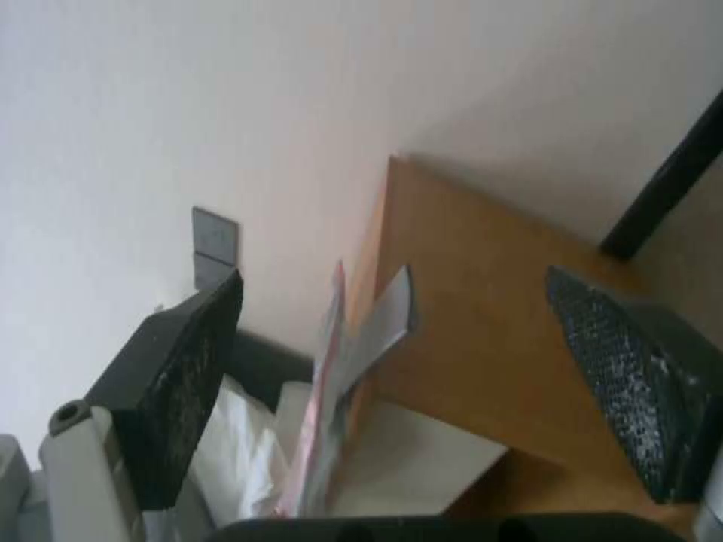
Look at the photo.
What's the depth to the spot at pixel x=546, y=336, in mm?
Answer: That's 499 millimeters.
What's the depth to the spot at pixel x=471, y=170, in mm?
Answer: That's 602 millimeters.
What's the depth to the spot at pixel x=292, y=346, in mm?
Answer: That's 908 millimeters.
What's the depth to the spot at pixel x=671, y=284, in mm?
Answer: That's 549 millimeters.
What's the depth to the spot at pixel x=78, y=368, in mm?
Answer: That's 1063 millimeters.
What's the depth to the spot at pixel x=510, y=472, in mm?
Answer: That's 666 millimeters.
